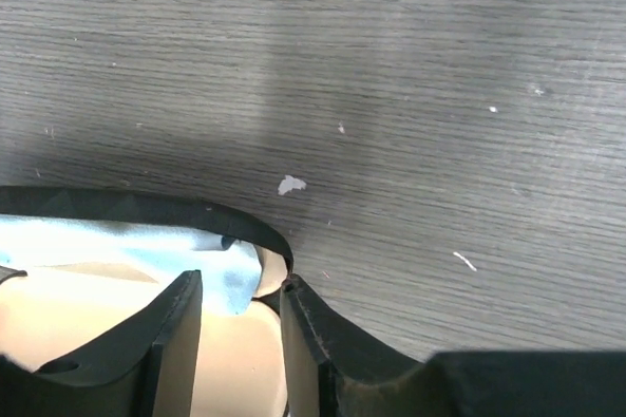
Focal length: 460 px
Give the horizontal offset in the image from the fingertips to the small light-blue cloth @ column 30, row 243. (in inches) left: 3.2
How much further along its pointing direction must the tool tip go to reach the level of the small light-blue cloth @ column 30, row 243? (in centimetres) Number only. 2.7
